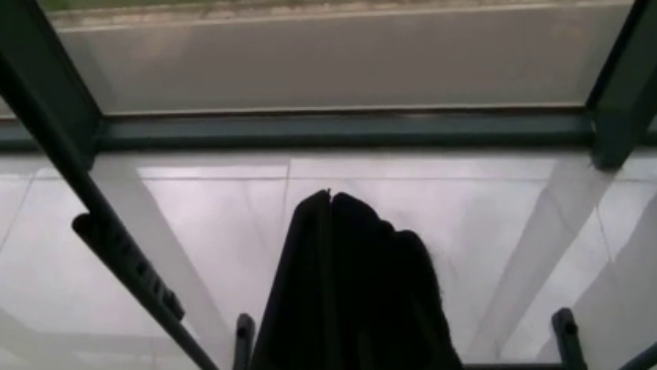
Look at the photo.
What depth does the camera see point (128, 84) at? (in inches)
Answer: 56.5 inches.
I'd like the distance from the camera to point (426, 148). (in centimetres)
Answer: 145.5 centimetres.
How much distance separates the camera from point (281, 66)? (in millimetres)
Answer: 1365 millimetres.
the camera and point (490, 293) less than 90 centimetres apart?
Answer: No.
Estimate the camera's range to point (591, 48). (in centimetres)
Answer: 129.6 centimetres.
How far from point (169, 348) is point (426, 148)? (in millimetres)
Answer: 855 millimetres.
